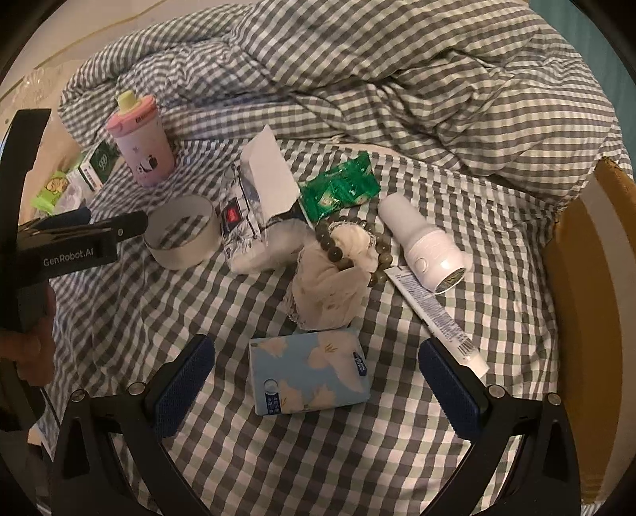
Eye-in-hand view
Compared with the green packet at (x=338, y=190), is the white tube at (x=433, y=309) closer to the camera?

yes

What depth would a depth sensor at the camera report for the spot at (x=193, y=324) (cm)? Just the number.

17.8

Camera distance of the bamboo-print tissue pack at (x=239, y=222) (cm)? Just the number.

21.2

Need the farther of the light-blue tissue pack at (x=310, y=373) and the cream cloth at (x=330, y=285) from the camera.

cream cloth

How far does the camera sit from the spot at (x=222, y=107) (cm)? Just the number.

30.2

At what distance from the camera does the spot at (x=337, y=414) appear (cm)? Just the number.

14.1

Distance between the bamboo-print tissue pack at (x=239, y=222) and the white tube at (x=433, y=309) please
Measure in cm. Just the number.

18.0

